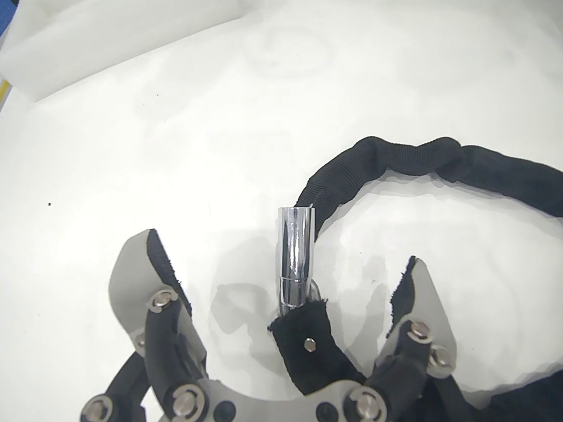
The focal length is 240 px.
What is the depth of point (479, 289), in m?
0.132
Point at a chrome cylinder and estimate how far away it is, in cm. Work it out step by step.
Position in the image: (294, 249)
Endpoints: (293, 207), (299, 306)
Size in pixels = √((299 - 293)² + (306 - 207)²) = 99 px
Real size ≈ 4.9 cm
Depth = focal length × real size / size in pixels = 240 × 4.9 / 99 = 11.9 cm
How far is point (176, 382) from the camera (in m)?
0.065
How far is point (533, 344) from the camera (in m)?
0.120
